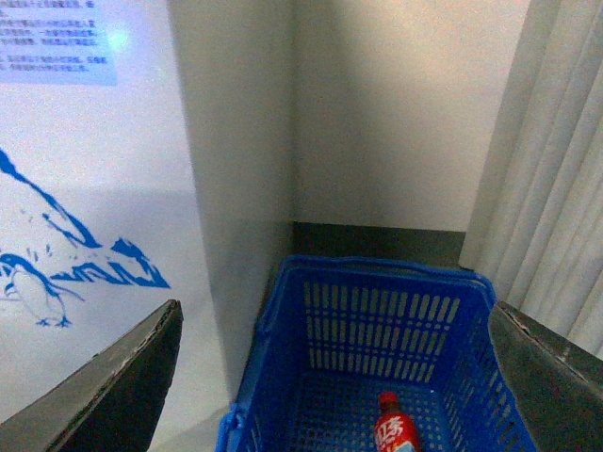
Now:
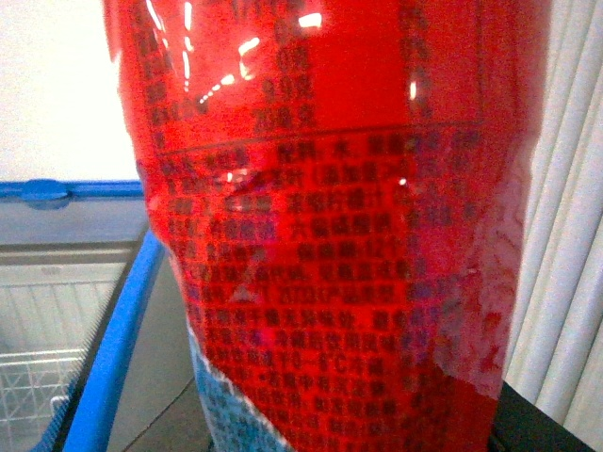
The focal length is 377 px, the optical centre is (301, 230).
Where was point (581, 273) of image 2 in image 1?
out of view
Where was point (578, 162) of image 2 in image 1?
out of view
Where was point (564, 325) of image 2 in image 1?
out of view
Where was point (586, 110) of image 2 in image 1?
out of view
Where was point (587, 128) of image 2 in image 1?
out of view
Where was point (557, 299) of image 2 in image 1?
out of view
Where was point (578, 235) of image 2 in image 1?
out of view
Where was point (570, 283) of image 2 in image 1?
out of view
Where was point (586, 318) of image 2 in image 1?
out of view
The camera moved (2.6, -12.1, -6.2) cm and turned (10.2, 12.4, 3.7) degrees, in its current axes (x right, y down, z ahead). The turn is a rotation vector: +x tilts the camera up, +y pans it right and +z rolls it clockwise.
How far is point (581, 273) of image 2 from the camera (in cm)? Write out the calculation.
Same point in image 1: out of view, so can't triangulate
Depth ≈ 41.7 cm
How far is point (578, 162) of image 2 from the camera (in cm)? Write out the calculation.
Same point in image 1: out of view, so can't triangulate
Depth ≈ 41.1 cm
